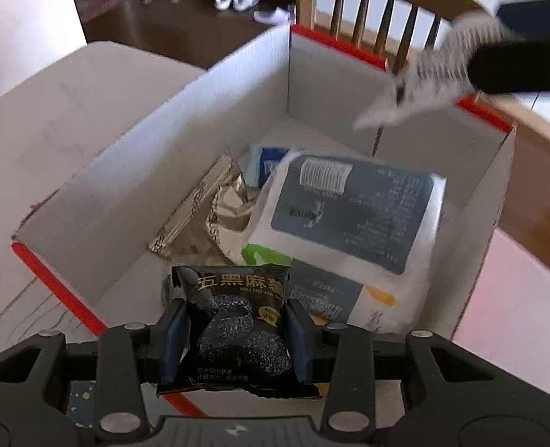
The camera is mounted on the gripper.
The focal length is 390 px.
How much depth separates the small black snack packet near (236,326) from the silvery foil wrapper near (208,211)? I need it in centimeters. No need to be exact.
~18 centimetres
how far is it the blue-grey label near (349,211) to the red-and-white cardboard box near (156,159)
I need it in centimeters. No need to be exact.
~13 centimetres
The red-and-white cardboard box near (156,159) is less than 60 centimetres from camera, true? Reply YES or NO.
YES
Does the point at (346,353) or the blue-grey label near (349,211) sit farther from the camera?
the blue-grey label near (349,211)
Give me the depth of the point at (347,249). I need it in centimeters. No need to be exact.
~22 centimetres
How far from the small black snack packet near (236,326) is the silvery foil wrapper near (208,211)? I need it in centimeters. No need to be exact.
~19 centimetres
